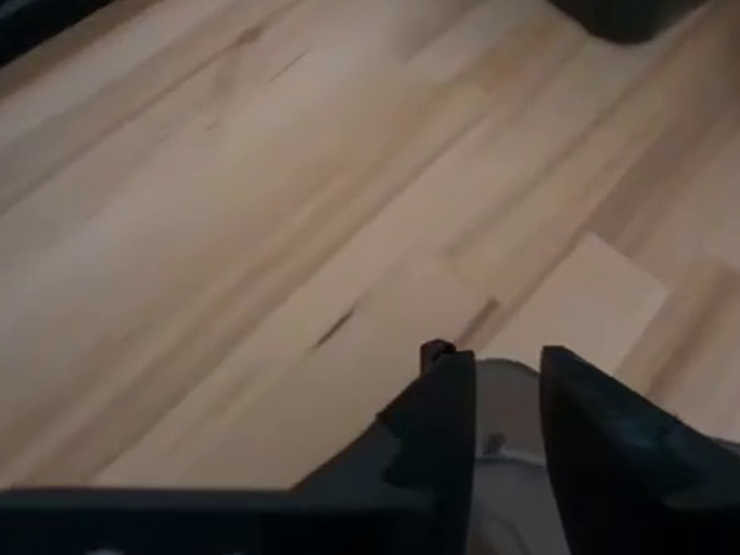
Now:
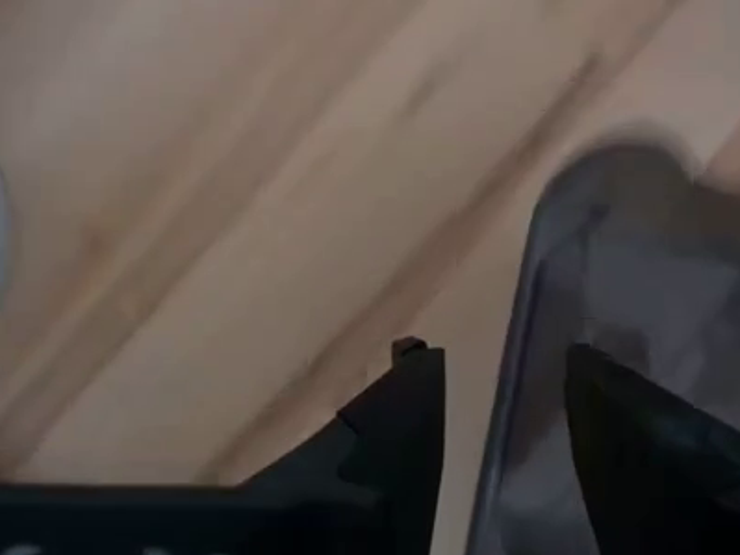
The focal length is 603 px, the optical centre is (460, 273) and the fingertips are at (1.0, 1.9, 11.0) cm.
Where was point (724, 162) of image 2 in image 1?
[625, 375]
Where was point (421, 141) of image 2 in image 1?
[334, 365]
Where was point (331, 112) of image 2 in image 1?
[248, 338]
